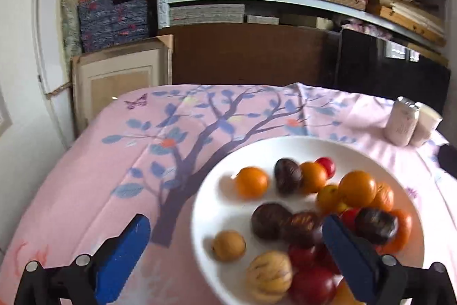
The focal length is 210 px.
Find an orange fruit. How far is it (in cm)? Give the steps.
Location: (251, 181)
Edges: (234, 183), (268, 183)
Apparent span = 268 - 234 = 34 px
Actual span ~ 3.6 cm
Distance from the camera = focal length * actual span / apparent span = 210 * 3.6 / 34 = 22.2 cm
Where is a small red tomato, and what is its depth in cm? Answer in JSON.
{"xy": [311, 291], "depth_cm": 12.0}
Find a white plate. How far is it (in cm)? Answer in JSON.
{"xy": [218, 209], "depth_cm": 21.0}
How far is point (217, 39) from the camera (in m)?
0.937
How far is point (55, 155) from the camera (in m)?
0.920
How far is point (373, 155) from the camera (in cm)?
31.5
